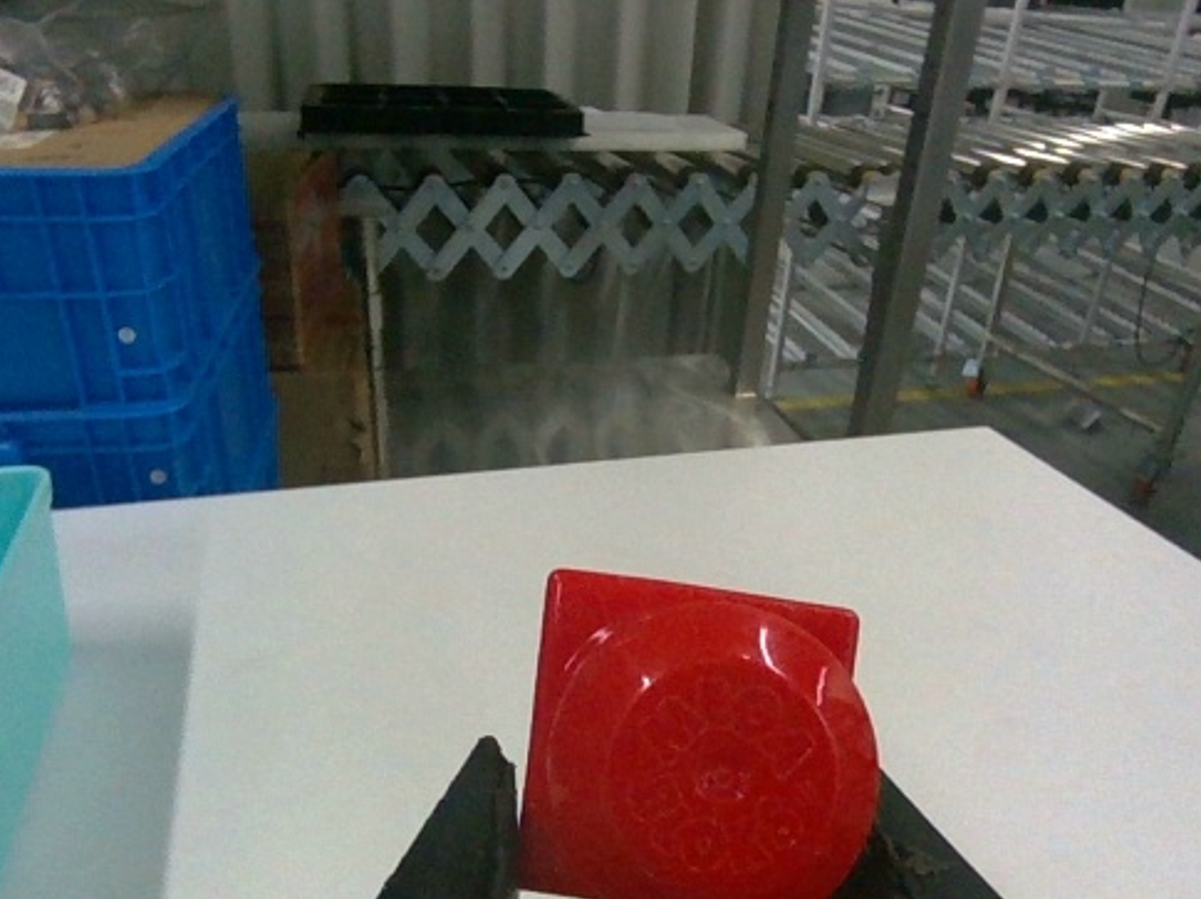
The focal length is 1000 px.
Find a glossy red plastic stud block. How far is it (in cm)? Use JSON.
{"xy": [702, 741], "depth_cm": 7.8}
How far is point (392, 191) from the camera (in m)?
1.552
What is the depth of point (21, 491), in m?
0.485
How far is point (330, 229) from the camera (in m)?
1.284
